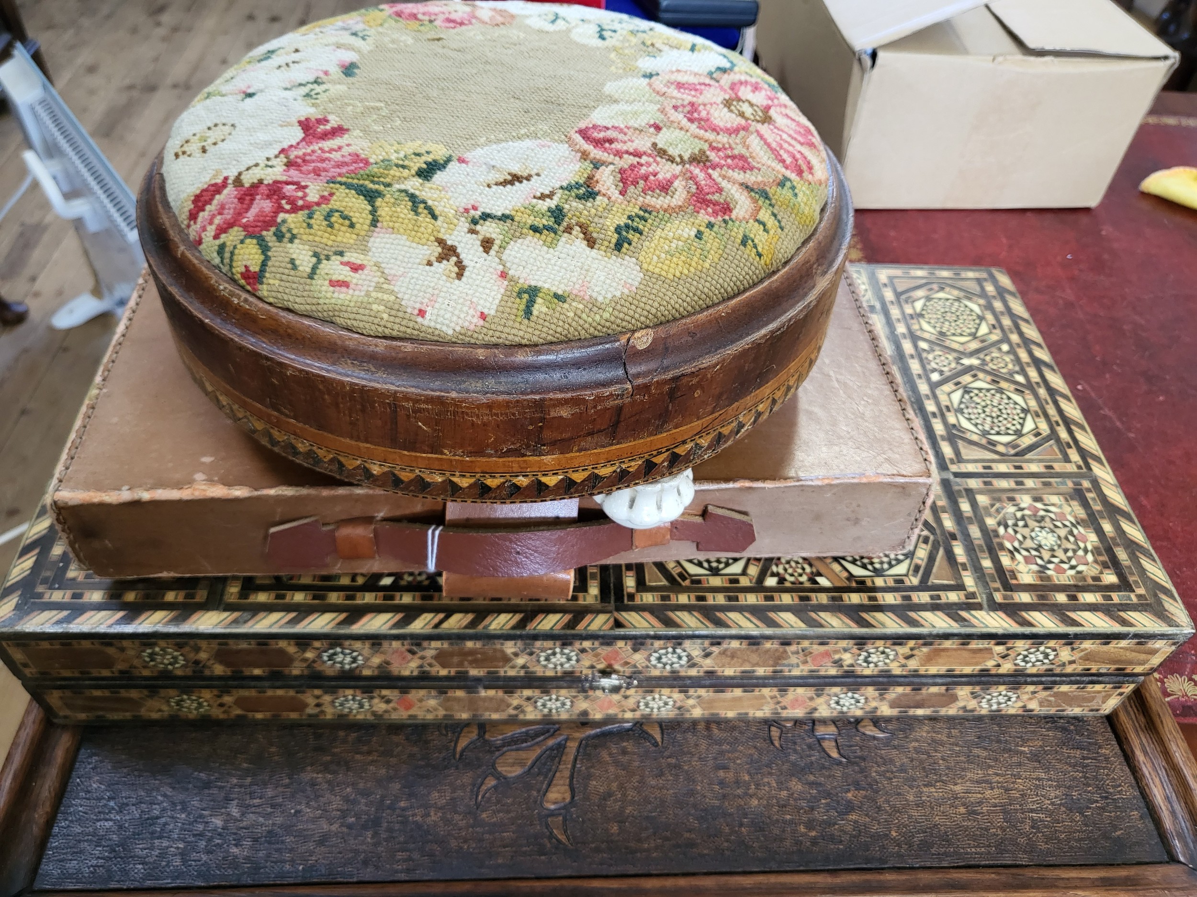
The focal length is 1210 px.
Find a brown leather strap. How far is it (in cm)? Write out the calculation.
Location: (489, 544)
Opposite edges: (266, 548), (754, 537)
Span in pixels = √((754 − 266)² + (548 − 537)²) = 488 px
Physical span ≈ 21.3 cm
Depth = focal length × physical span ÷ span in pixels = 1210 × 21.3 ÷ 488 = 52.8 cm
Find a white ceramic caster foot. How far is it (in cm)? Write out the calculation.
Location: (650, 501)
Opposite edges: (606, 513), (693, 489)
Span in pixels = √((693 − 606)² + (513 − 489)²) = 90 px
Physical span ≈ 3.9 cm
Depth = focal length × physical span ÷ span in pixels = 1210 × 3.9 ÷ 90 = 52.4 cm
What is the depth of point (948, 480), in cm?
63.2
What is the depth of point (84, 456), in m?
0.52
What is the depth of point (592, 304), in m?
0.42
